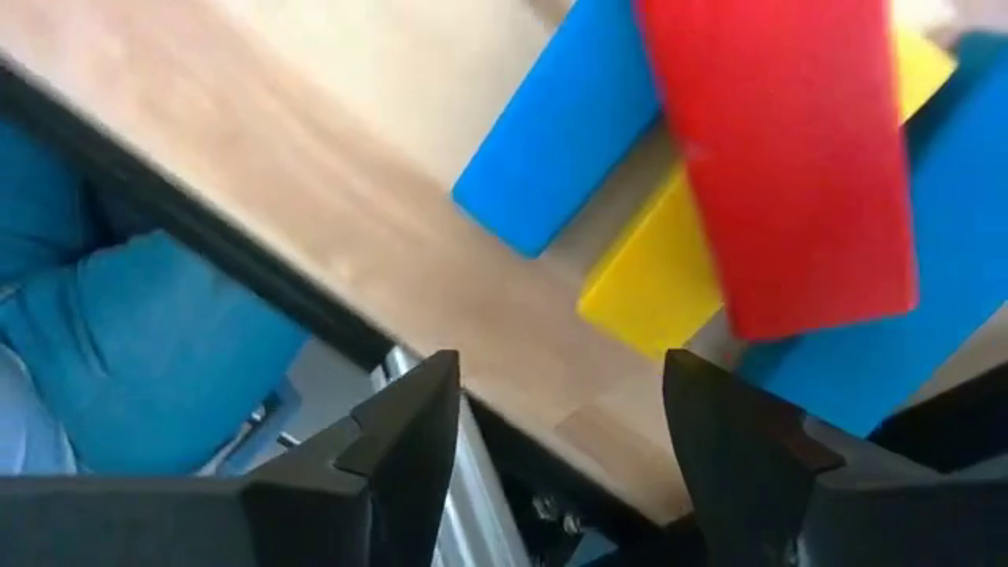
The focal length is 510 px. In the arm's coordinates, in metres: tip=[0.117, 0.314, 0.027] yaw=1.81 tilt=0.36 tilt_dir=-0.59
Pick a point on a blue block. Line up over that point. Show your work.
Blue block: pixel (575, 118)
Where the gripper would land: (581, 304)
Gap right in the picture ≈ -0.004 m
Gap up in the picture ≈ 0.048 m
Picture right, in the arm's axes = (cos(yaw), sin(yaw)) = (cos(1.81), sin(1.81)) = (-0.237, 0.972)
Picture up, in the arm's axes = (-sin(yaw), cos(yaw)) = (-0.972, -0.237)
Move = gap right · picture right + gap up · picture up = -0.004 · (-0.237, 0.972) + 0.048 · (-0.972, -0.237) = (-0.046, -0.015) m
New position = tip + move = (0.117, 0.314) + (-0.046, -0.015) = (0.071, 0.299) m
Length of the move = √((-0.046)² + (-0.015)²) = 0.048 m
Lined up already (within 0.02 m)? 0.048 ≥ 0.02, so no
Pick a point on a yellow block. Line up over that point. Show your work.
Yellow block: pixel (649, 293)
Where the gripper would land: (581, 304)
Gap right in the picture ≈ 0.016 m
Gap up in the picture ≈ 0.014 m
Picture right, in the arm's axes = (cos(yaw), sin(yaw)) = (cos(1.81), sin(1.81)) = (-0.237, 0.972)
Picture up, in the arm's axes = (-sin(yaw), cos(yaw)) = (-0.972, -0.237)
Move = gap right · picture right + gap up · picture up = 0.016 · (-0.237, 0.972) + 0.014 · (-0.972, -0.237) = (-0.017, 0.012) m
New position = tip + move = (0.117, 0.314) + (-0.017, 0.012) = (0.100, 0.326) m
Length of the move = √((-0.017)² + 0.012²) = 0.021 m
Lined up already (within 0.02 m)? 0.021 ≥ 0.02, so no
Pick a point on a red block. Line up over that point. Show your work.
Red block: pixel (775, 68)
Where the gripper would land: (581, 304)
Gap right in the picture ≈ 0.027 m
Gap up in the picture ≈ 0.061 m
Picture right, in the arm's axes = (cos(yaw), sin(yaw)) = (cos(1.81), sin(1.81)) = (-0.237, 0.972)
Picture up, in the arm's axes = (-sin(yaw), cos(yaw)) = (-0.972, -0.237)
Move = gap right · picture right + gap up · picture up = 0.027 · (-0.237, 0.972) + 0.061 · (-0.972, -0.237) = (-0.066, 0.012) m
New position = tip + move = (0.117, 0.314) + (-0.066, 0.012) = (0.051, 0.326) m
Length of the move = √((-0.066)² + 0.012²) = 0.067 m
Lined up already (within 0.02 m)? 0.067 ≥ 0.02, so no
